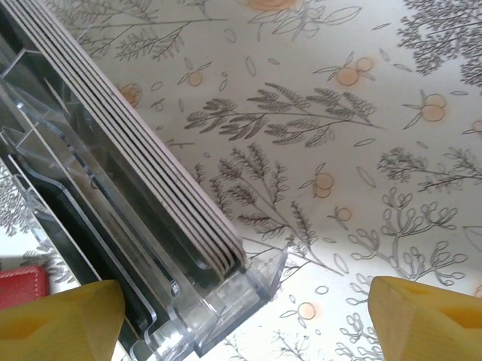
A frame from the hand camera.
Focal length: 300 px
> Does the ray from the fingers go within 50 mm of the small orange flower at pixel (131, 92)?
No
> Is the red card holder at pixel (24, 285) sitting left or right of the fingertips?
Left
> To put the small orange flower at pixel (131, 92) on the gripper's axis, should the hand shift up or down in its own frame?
Up
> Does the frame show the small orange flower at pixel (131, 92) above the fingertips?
Yes
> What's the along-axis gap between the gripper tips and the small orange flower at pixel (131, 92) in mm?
126 mm
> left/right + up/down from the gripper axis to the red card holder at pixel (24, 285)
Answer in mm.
134 mm to the left, 61 mm down
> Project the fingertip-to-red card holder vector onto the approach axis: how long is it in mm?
65 mm
